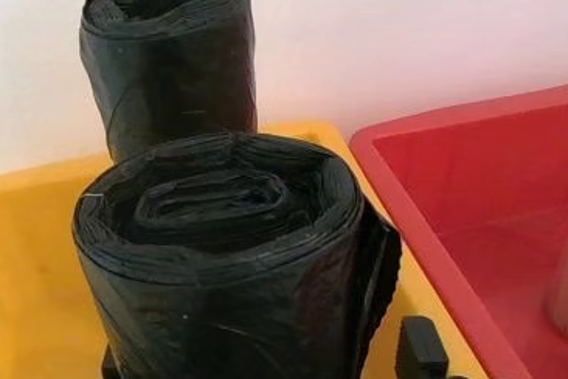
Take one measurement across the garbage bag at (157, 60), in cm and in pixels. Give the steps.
Real size ≈ 4.7 cm
Opposite edges: (88, 76), (253, 40)
Size in the image = √((253 − 88)² + (76 − 40)²) = 169 px
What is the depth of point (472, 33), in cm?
30.5
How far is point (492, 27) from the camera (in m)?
0.304
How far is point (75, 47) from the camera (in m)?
0.278
